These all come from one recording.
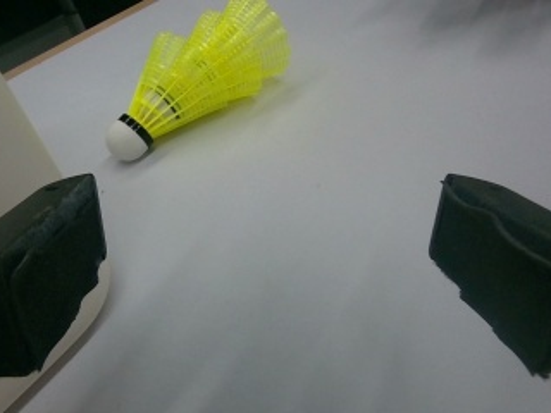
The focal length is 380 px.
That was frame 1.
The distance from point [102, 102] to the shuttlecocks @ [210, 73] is 13 centimetres.
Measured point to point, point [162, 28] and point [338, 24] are 21 centimetres apart.
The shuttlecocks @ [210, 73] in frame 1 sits 25 centimetres from the camera.
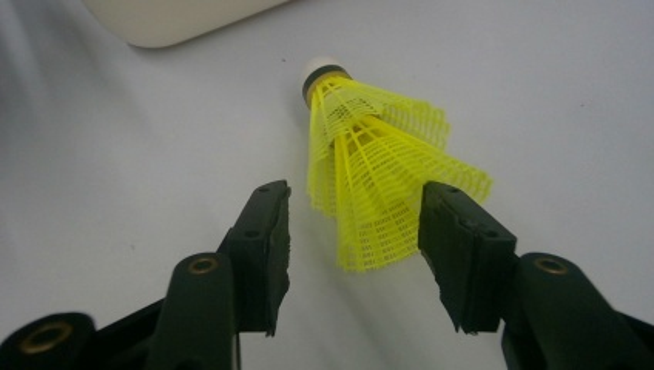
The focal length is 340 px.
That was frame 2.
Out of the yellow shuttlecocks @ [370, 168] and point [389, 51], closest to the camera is the yellow shuttlecocks @ [370, 168].
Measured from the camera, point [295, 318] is 15 centimetres away.
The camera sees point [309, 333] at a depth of 15 centimetres.
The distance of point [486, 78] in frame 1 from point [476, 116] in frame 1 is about 5 centimetres.
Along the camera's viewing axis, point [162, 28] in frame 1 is 43 centimetres out.
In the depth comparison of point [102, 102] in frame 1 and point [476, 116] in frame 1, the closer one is point [476, 116] in frame 1.
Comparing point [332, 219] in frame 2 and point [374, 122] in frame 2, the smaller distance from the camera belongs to point [374, 122] in frame 2.
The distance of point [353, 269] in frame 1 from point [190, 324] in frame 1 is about 7 centimetres.
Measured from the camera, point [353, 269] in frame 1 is 16 centimetres away.
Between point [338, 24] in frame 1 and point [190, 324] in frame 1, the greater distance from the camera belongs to point [338, 24] in frame 1.
